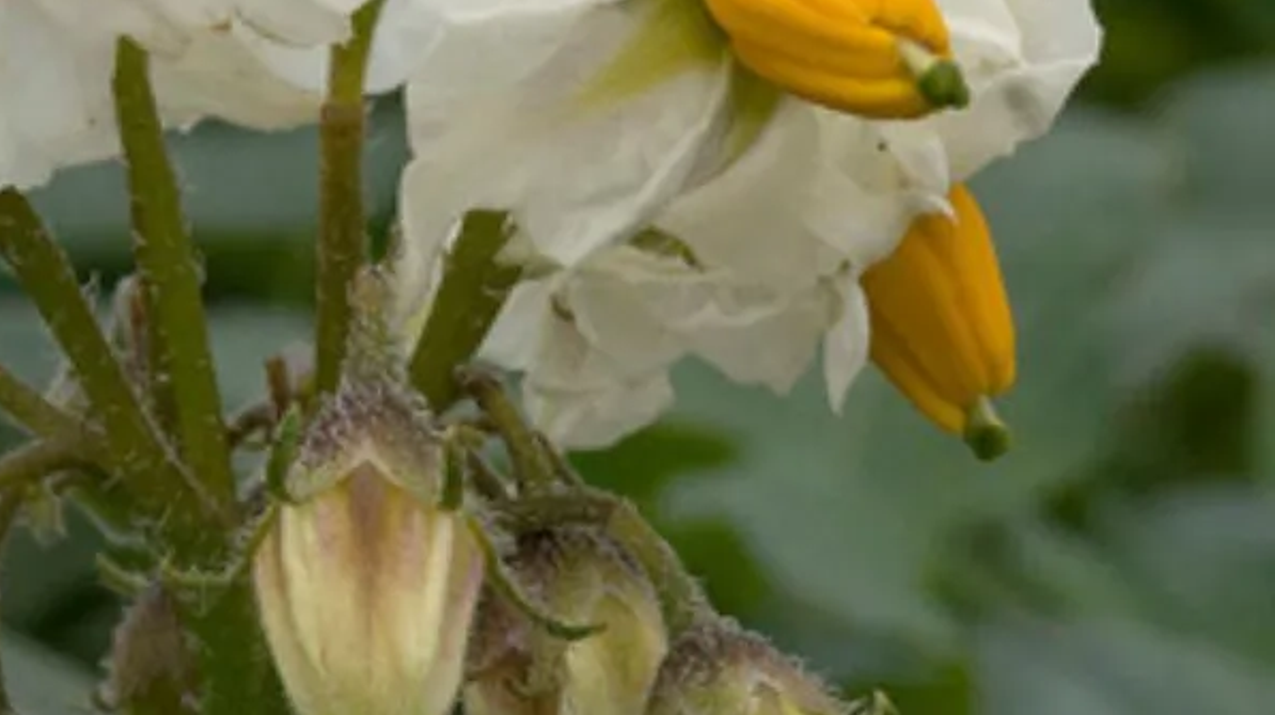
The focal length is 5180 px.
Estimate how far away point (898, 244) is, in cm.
17.1
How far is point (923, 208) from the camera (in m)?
0.170
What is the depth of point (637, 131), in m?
0.165
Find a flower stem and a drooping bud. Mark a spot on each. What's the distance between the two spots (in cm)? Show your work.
Flower stem: at (171, 278), depth ≈ 17.5 cm
Drooping bud: at (368, 579), depth ≈ 16.0 cm
Difference across the image ≈ 1.1 cm
Depth difference = 17.5 − 16.0 = 1.5 cm
Total distance = √(difference across the image² + depth difference²) = √(1.1² + 1.5²) = 1.9 cm
